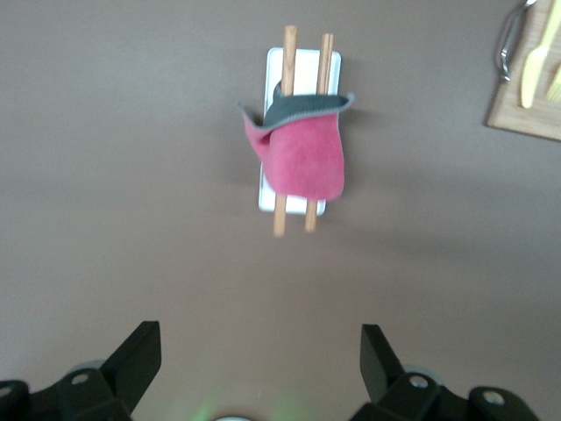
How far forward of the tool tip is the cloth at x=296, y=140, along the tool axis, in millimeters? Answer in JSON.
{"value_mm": 240}
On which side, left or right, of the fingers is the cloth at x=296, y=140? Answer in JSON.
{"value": "right"}
